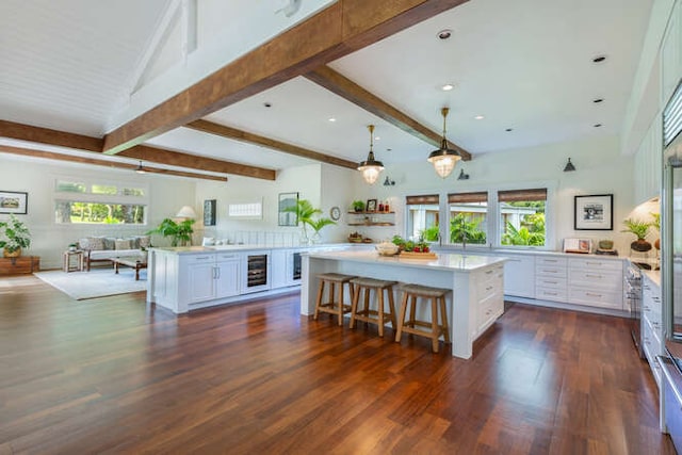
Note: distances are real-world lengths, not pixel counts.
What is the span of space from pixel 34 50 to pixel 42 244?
6965 mm

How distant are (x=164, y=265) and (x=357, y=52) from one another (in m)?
4.05

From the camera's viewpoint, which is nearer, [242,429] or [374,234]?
[242,429]

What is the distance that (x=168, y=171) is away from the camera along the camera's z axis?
28.8ft

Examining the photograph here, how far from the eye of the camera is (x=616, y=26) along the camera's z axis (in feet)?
7.72

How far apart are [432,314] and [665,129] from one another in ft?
7.56

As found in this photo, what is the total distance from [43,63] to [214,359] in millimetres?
3846

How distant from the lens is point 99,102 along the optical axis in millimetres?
4477

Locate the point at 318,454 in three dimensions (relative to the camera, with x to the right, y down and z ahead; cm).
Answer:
(-12, 124, 175)

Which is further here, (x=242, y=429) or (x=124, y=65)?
(x=124, y=65)

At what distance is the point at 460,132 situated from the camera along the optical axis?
5.04m

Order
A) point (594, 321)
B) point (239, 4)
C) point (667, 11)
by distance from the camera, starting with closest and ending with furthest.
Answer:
point (667, 11) → point (239, 4) → point (594, 321)

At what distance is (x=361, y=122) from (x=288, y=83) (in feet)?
5.00

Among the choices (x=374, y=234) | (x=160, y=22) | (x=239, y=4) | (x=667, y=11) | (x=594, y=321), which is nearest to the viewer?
(x=667, y=11)

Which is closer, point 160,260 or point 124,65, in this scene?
point 124,65

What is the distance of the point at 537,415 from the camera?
7.13ft

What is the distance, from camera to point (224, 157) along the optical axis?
23.3 feet

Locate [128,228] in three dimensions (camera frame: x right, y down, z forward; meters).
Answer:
(-6.42, 0.03, 9.71)

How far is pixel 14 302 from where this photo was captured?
4910 millimetres

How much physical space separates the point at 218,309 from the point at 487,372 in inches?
143

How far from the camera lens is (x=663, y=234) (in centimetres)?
193

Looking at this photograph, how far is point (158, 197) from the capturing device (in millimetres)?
10266

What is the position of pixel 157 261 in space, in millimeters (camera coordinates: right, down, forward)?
(-2870, 532, 5023)
